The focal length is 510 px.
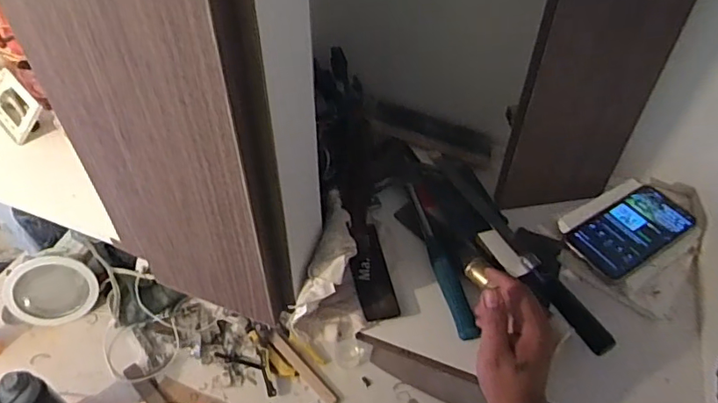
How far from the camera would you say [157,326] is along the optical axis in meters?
1.240

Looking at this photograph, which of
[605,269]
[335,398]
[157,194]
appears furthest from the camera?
[335,398]

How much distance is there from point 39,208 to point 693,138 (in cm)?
88.5

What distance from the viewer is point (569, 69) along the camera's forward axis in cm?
54.9

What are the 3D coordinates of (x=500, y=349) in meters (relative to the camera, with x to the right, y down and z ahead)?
(0.128, 0.133, 0.467)

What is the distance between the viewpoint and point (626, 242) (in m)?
0.613

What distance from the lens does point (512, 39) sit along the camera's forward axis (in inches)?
25.02

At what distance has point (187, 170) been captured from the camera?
433 millimetres

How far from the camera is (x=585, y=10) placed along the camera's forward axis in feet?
1.625

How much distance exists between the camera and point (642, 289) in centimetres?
59.2

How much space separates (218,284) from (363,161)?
0.244 metres

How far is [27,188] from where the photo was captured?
709mm

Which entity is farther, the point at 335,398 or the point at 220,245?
the point at 335,398

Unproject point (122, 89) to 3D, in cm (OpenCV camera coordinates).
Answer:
(-17.9, -8.5, 38.6)

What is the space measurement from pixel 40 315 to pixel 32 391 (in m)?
0.366

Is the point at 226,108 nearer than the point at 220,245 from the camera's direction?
Yes

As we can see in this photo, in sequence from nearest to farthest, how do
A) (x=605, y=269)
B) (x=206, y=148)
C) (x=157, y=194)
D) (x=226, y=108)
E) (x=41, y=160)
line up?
1. (x=226, y=108)
2. (x=206, y=148)
3. (x=157, y=194)
4. (x=605, y=269)
5. (x=41, y=160)

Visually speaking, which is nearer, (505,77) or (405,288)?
(405,288)

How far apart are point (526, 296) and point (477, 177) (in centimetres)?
24.5

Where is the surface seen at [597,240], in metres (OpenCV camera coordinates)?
(0.285, 0.046, 0.612)

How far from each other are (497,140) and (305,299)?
0.361m

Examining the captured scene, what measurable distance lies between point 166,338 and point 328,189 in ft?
2.609

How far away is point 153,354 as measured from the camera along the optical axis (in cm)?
120.5
